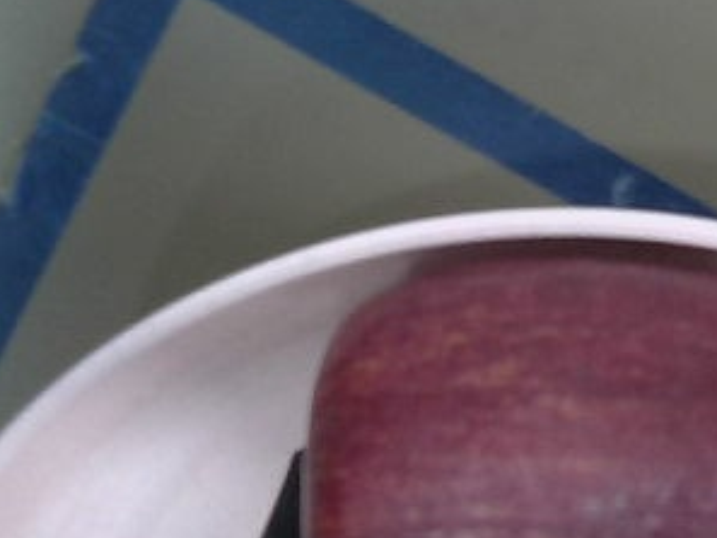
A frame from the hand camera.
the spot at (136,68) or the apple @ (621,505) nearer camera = the apple @ (621,505)
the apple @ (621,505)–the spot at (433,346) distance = 1.0 inches
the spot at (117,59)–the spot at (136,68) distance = 0.1 inches
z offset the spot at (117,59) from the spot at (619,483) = 1.9 inches
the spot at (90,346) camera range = 7.0 inches
